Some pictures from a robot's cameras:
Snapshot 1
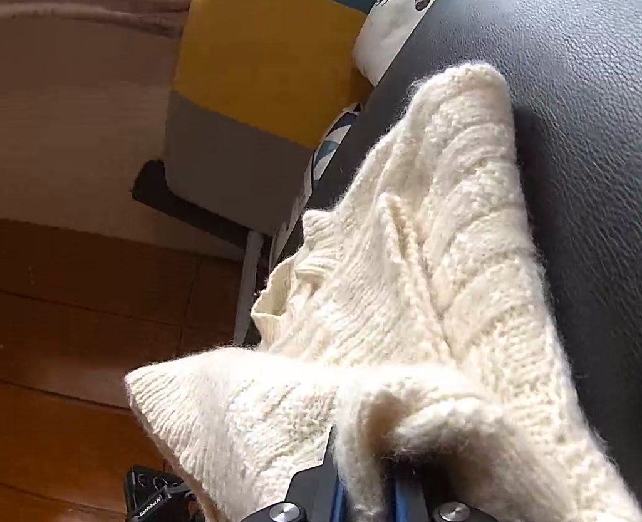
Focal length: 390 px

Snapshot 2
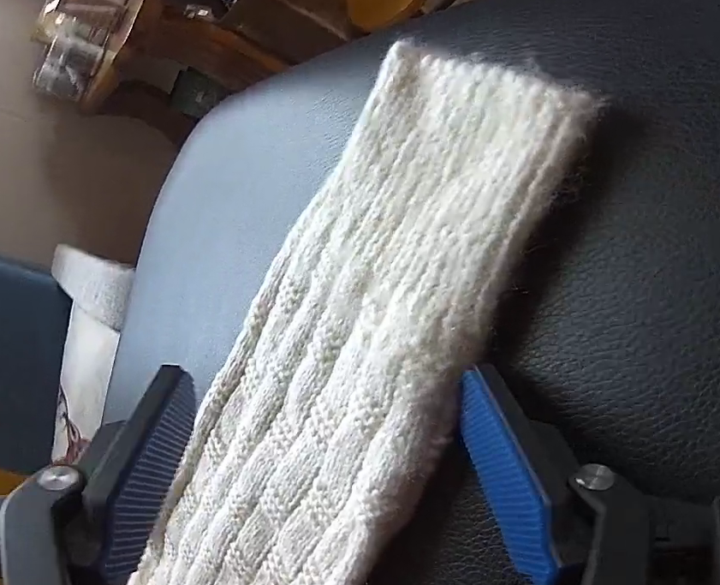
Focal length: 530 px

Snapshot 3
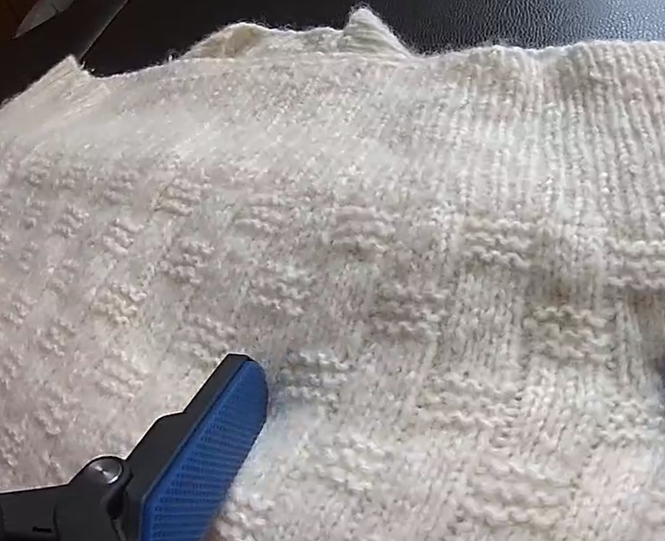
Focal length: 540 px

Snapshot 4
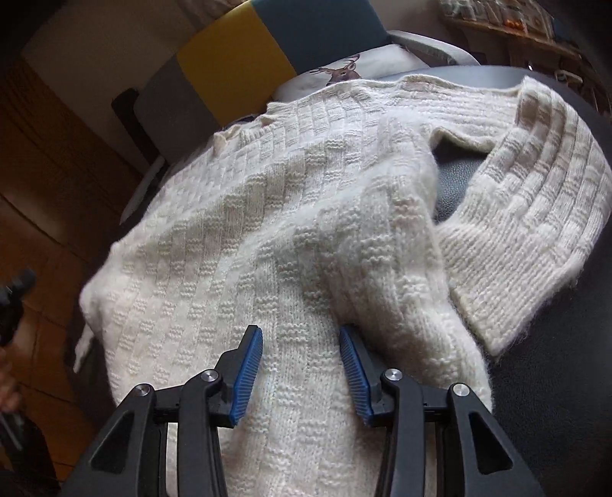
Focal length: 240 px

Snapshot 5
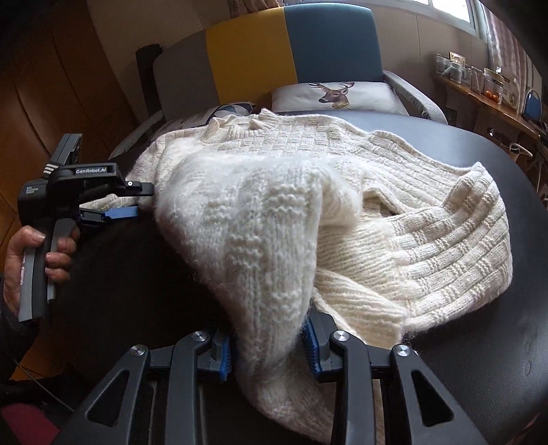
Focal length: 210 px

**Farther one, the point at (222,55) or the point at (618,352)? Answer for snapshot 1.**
the point at (222,55)

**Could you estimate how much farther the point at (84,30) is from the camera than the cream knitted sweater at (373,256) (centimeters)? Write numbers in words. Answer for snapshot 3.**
thirty-four centimetres

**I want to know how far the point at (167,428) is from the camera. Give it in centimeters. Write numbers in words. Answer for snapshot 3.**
nine centimetres

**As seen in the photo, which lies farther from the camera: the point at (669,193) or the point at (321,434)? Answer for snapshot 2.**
the point at (321,434)

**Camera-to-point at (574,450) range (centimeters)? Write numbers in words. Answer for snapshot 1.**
seven centimetres

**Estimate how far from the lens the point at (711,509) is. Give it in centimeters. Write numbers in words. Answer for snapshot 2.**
seven centimetres

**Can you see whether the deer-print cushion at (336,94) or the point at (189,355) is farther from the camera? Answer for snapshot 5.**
the deer-print cushion at (336,94)

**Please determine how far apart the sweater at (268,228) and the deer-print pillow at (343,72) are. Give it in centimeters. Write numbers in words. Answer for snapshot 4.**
sixty-three centimetres

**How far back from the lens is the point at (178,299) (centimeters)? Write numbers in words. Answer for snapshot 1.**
one hundred fifty-six centimetres

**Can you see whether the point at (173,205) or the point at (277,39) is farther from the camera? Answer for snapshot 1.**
the point at (173,205)

